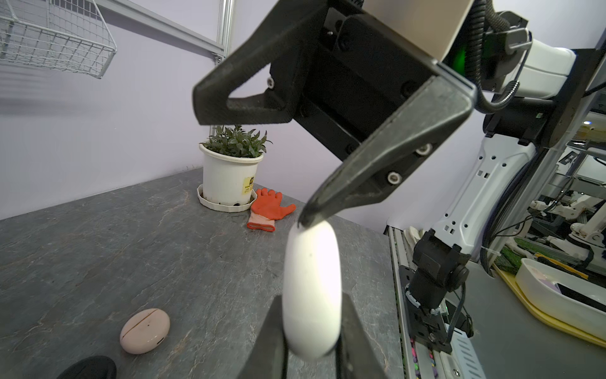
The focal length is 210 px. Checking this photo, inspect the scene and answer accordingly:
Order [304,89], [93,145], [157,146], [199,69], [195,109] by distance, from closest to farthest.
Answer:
[195,109]
[304,89]
[93,145]
[157,146]
[199,69]

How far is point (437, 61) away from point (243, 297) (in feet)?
1.253

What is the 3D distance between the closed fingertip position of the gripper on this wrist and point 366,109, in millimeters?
103

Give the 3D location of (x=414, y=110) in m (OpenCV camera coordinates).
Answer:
(0.041, -0.027, 0.080)

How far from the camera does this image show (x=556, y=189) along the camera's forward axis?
56.3 cm

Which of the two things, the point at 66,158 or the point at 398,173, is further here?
the point at 66,158

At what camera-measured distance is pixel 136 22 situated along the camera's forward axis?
49.7cm

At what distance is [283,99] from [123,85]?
60.7 cm

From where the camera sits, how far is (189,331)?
0.289m

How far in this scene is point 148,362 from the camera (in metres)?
0.249

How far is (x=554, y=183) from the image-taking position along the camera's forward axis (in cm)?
56.2

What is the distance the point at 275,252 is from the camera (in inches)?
18.71

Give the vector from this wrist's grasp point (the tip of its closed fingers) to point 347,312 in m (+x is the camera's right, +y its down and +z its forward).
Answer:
(0.016, -0.007, -0.014)

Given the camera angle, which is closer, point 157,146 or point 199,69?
point 157,146

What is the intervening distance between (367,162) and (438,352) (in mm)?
441

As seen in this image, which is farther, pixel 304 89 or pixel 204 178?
pixel 204 178

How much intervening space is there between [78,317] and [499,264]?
3.201 ft

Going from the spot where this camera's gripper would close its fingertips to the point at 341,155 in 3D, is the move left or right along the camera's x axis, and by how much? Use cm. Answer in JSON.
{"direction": "right", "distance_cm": 2.4}

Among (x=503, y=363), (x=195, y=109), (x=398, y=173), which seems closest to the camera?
(x=195, y=109)

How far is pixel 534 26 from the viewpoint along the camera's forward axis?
0.526 metres

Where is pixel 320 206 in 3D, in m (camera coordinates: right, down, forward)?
(0.004, 0.006, 0.066)

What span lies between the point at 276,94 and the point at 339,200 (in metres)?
0.088

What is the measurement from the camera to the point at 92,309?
283 mm

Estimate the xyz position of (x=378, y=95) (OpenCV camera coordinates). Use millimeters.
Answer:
(39, -46, 116)

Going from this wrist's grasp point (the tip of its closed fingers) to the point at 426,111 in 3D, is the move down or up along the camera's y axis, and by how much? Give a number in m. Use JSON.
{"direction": "up", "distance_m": 0.078}

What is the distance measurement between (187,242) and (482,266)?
0.831 meters

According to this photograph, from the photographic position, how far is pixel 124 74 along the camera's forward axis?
0.512 m
